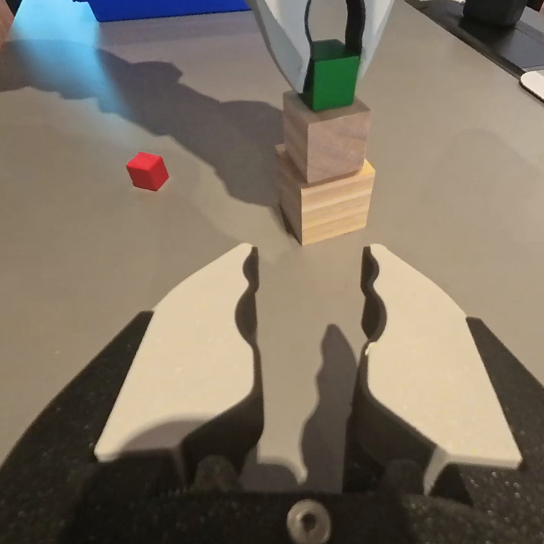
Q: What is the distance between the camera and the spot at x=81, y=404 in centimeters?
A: From the lens, the spot at x=81, y=404 is about 7.3 centimeters away.
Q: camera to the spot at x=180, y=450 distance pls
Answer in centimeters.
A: The depth of the spot at x=180, y=450 is 6.4 centimeters.
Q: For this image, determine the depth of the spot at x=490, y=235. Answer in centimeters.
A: The camera is separated from the spot at x=490, y=235 by 24.8 centimeters.
